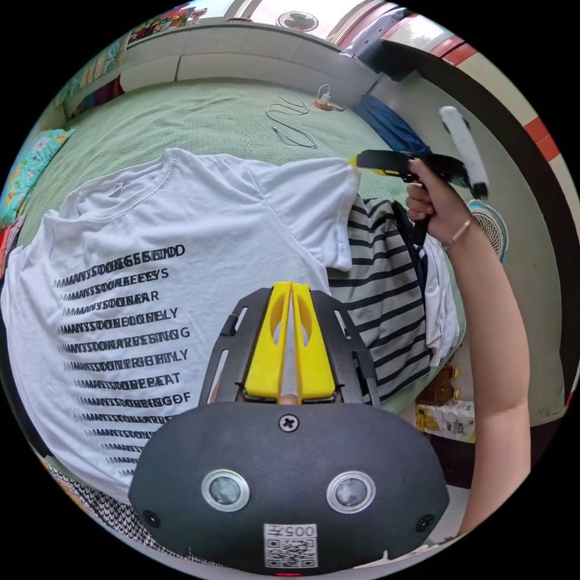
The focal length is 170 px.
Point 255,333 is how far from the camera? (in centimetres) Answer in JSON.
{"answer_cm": 8.4}
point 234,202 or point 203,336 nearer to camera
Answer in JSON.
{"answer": "point 203,336"}
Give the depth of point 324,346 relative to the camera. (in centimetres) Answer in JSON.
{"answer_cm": 8.0}
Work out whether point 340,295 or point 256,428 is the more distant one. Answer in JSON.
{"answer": "point 340,295"}
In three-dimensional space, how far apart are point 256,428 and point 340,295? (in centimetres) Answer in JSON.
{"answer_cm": 23.9}
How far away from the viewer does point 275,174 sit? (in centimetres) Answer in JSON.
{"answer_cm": 28.2}
